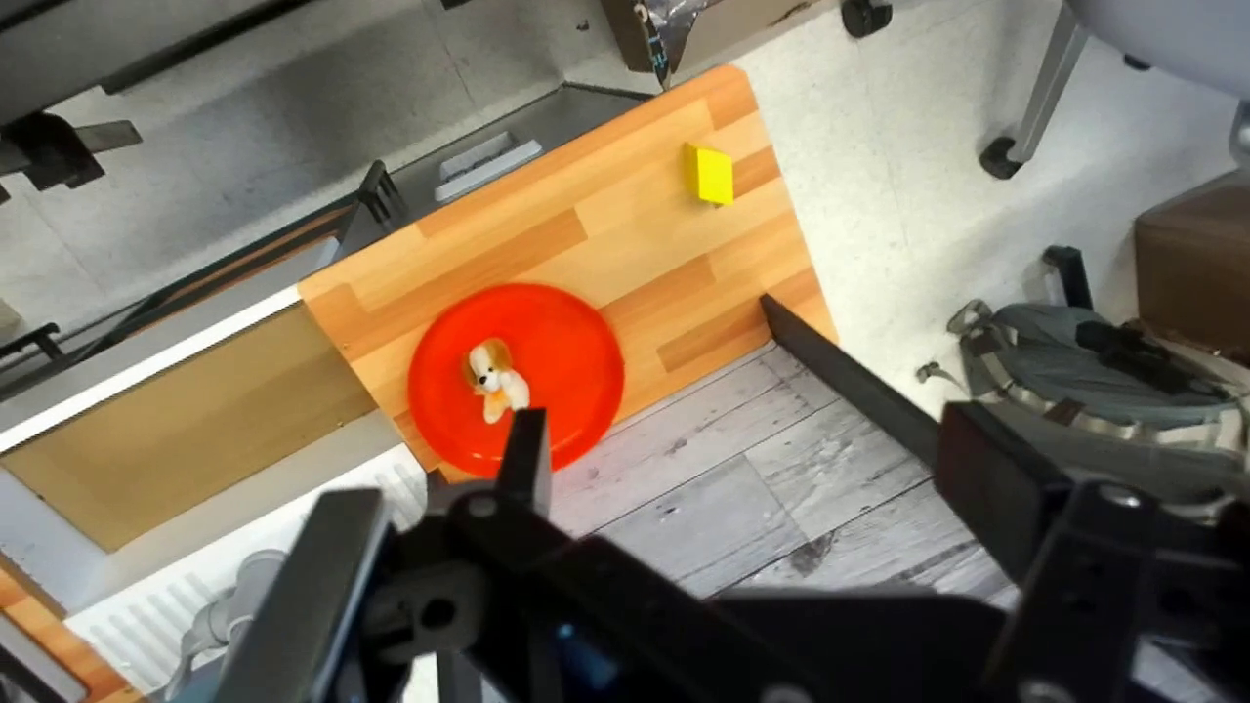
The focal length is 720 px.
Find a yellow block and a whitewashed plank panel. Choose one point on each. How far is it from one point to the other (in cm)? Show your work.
Yellow block: pixel (712, 177), depth ~ 54.4 cm
Whitewashed plank panel: pixel (704, 498), depth ~ 51.7 cm
Offset across the image ~ 23.9 cm
Depth offset = 54.4 - 51.7 = 2.7 cm
Distance = sqrt(offset across the image**2 + depth offset**2) = sqrt(23.9**2 + 2.7**2) = 24.1 cm
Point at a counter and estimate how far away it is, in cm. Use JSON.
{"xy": [615, 210], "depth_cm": 58.2}
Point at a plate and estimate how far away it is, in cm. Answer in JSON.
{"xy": [570, 371], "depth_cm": 60.8}
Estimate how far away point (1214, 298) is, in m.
1.25
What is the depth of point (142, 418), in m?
0.64
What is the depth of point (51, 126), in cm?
41.6
